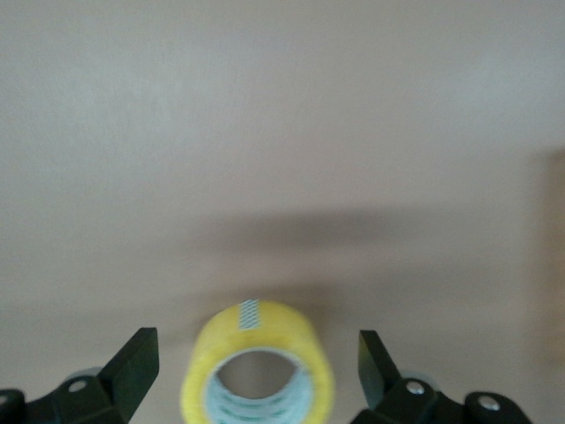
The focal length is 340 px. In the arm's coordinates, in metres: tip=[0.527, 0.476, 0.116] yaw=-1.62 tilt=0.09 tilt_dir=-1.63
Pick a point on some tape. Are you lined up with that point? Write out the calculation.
Tape: pixel (253, 326)
Going straight down, the gripper lands at: (257, 268)
Gap right in the image ≈ -0.004 m
Gap up in the image ≈ -0.027 m
Image right, in the arm's axes = (cos(yaw), sin(yaw)) = (cos(-1.62), sin(-1.62)) = (-0.049, -0.999)
Image up, in the arm's axes = (-sin(yaw), cos(yaw)) = (0.999, -0.049)
Move = gap right * image right + gap up * image up = -0.004 * (-0.049, -0.999) + (-0.027) * (0.999, -0.049) = (-0.027, 0.005) m
New position = tip + move = (0.527, 0.476) + (-0.027, 0.005) = (0.500, 0.481) m
Distance to move = sqrt((-0.027)^2 + 0.005^2) = 0.027 m
Lined up (within 0.02 m)? 0.027 >= 0.02, so no
